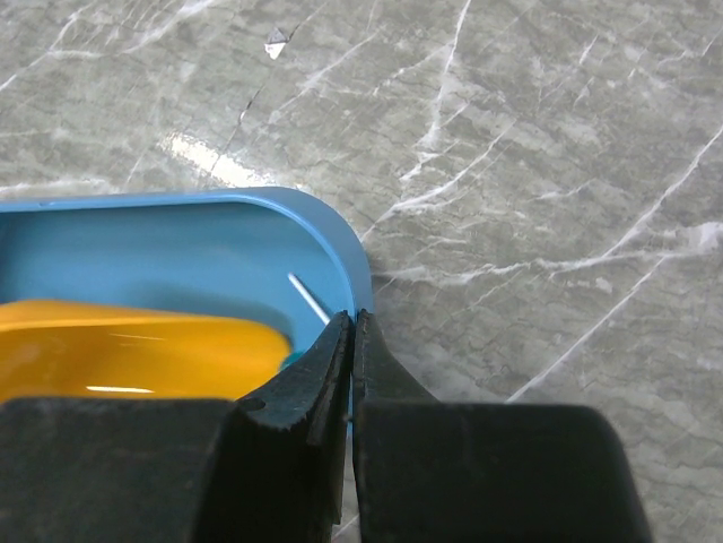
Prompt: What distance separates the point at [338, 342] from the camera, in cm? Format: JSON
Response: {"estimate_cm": 11.5}

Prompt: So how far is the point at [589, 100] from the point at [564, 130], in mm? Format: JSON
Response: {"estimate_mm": 20}

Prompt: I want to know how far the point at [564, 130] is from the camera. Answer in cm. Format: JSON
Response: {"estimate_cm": 21.8}

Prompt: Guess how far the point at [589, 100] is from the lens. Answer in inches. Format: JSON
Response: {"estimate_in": 8.6}

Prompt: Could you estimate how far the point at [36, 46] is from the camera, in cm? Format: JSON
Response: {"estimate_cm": 23.5}

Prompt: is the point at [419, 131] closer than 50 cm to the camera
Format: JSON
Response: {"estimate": true}

